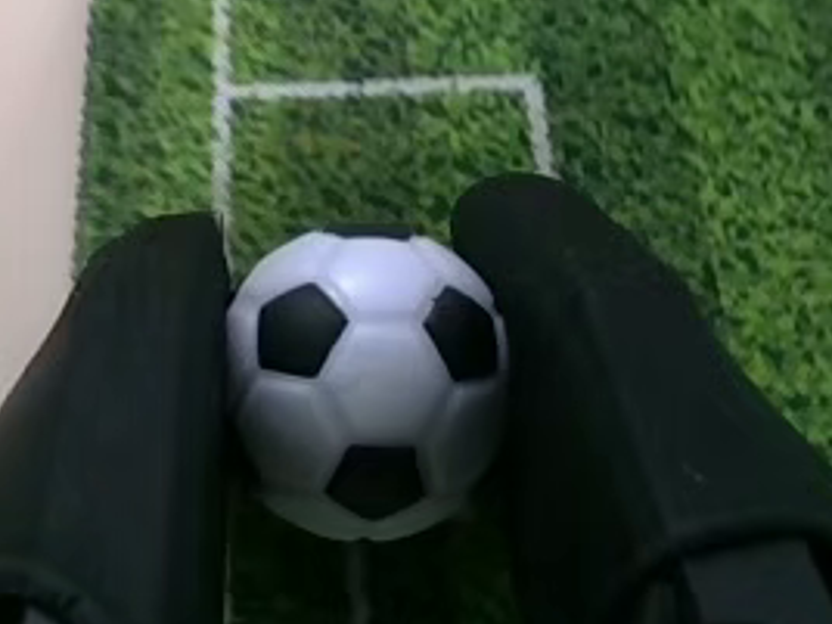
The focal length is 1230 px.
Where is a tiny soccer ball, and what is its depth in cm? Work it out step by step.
Pixel: (367, 377)
Edge pixels: (369, 234), (369, 538)
Span in the image = 538 - 234 = 304 px
Physical span: about 2.0 cm
Distance = focal length * physical span / span in the image = 1230 * 2.0 / 304 = 8.1 cm
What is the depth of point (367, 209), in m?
0.110
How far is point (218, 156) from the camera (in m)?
0.113
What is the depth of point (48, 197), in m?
0.112
